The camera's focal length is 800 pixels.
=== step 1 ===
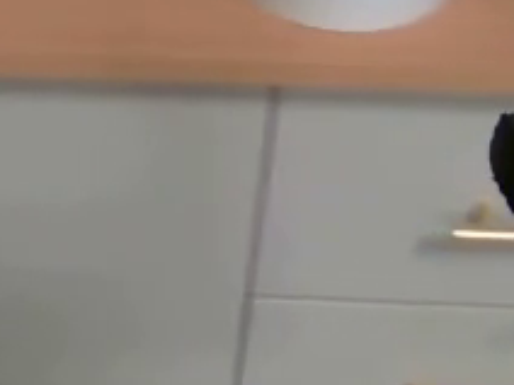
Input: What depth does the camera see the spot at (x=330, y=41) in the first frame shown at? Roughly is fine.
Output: 46 centimetres
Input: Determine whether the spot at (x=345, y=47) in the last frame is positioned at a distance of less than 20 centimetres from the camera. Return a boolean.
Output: false
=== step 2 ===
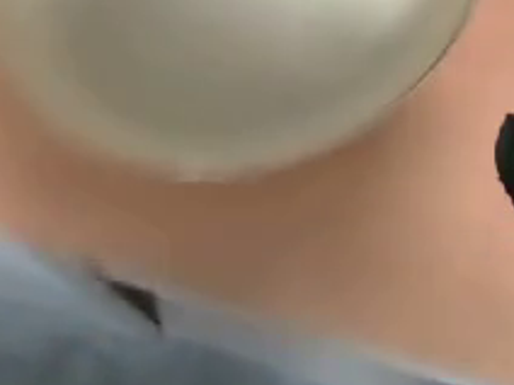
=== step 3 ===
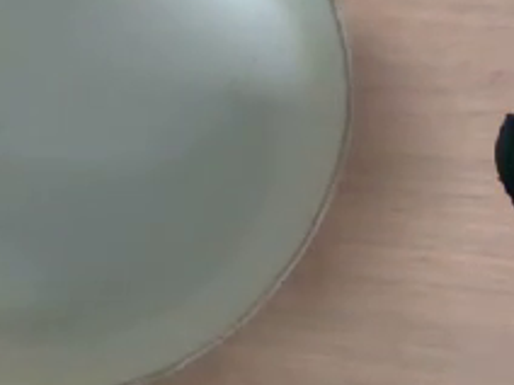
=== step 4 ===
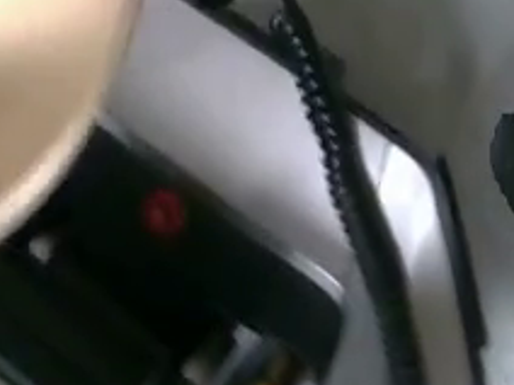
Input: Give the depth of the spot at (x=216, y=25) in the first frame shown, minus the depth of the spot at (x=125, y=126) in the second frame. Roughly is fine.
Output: 23 centimetres
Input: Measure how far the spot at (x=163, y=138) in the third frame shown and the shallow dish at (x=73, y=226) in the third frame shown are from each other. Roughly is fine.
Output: 3 centimetres
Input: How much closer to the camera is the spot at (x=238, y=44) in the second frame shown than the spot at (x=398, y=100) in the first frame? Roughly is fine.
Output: 23 centimetres
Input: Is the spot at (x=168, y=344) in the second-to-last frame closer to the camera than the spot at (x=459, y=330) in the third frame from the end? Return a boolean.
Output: true
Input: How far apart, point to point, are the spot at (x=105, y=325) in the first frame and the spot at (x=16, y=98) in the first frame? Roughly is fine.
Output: 26 centimetres
